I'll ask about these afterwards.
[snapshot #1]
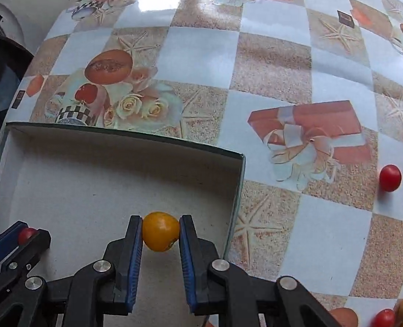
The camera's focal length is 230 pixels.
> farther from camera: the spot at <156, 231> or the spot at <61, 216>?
The spot at <61, 216>
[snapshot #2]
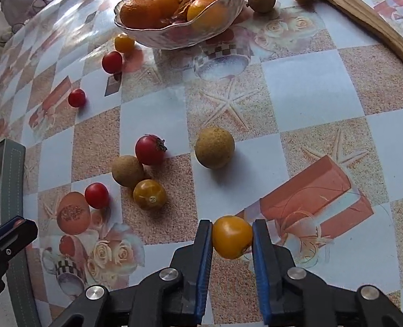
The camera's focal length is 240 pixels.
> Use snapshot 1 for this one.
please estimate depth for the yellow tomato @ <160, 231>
About 0.11 meters
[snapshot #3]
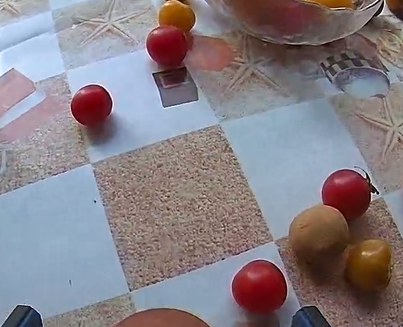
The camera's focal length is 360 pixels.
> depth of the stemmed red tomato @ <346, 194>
About 0.15 meters
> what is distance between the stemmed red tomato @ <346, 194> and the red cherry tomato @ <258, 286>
About 0.06 meters
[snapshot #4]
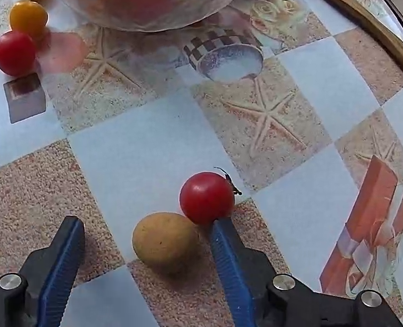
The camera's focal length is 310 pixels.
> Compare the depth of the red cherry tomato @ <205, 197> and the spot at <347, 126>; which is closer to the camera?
The red cherry tomato @ <205, 197>
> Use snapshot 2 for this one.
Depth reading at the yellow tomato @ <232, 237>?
About 0.11 meters
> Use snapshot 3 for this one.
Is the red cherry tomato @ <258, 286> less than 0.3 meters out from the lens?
Yes
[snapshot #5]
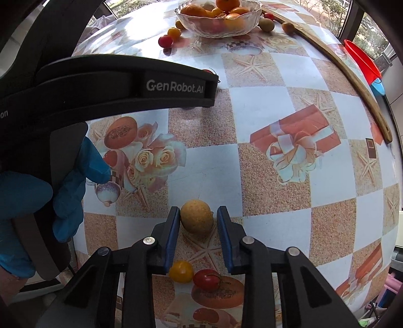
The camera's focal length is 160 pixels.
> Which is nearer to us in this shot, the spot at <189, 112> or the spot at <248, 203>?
The spot at <248, 203>
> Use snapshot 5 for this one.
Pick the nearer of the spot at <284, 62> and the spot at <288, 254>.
The spot at <288, 254>
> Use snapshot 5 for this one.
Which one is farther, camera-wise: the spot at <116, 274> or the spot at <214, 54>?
The spot at <214, 54>
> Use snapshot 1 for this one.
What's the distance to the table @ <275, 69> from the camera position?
About 0.17 meters
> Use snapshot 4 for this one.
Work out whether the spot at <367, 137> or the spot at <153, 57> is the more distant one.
The spot at <367, 137>
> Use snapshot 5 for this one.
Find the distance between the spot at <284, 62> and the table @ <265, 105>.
About 0.08 meters
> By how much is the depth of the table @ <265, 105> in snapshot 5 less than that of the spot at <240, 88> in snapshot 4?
0.03 meters
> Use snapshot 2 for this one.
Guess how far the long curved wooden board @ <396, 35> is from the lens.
About 0.13 meters
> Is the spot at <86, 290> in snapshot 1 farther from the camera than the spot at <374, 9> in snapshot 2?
No
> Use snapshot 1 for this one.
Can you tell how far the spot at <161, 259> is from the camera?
About 0.14 meters
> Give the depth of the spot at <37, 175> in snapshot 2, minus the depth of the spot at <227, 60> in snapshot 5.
0.10 meters
